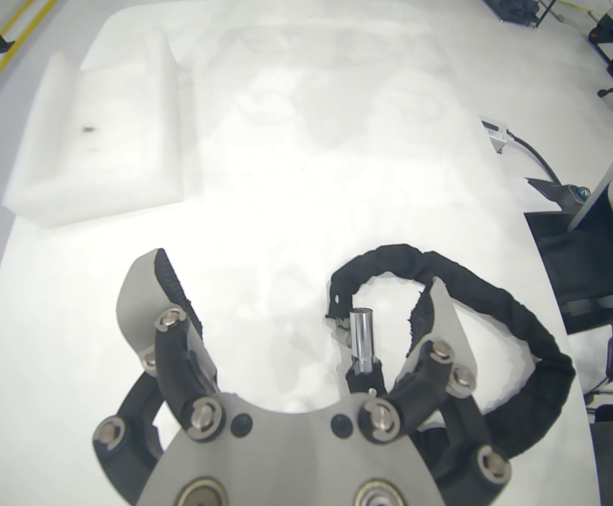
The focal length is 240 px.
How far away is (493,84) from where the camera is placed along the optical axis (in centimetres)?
143.6

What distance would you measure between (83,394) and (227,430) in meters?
0.221

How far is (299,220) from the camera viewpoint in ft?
0.833

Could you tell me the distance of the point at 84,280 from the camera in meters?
0.211

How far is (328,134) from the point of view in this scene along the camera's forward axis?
0.302 meters

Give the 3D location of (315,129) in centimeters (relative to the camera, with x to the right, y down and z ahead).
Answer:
(1.1, -15.8, 30.4)

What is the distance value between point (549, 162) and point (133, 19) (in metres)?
1.815

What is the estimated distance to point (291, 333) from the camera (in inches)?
8.31

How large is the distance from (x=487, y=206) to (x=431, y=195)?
0.068 m

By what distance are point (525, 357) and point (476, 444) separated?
22.4cm

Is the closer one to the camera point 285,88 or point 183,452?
point 183,452

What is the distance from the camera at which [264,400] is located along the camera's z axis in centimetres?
18.9

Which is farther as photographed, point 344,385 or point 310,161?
point 310,161

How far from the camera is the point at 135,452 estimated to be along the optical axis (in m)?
0.057

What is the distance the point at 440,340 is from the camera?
0.087m

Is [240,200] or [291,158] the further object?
[291,158]

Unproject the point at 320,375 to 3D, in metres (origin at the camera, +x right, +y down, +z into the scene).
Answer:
(0.012, 0.105, 0.200)
